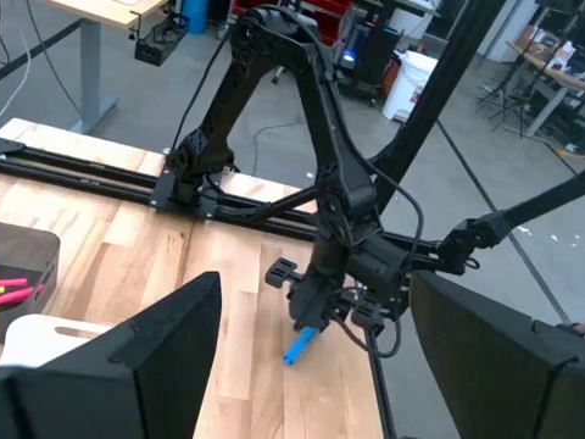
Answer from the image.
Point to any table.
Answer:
(254,378)
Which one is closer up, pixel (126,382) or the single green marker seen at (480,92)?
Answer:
Not in the image
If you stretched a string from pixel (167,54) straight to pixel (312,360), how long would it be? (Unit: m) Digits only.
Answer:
1.89
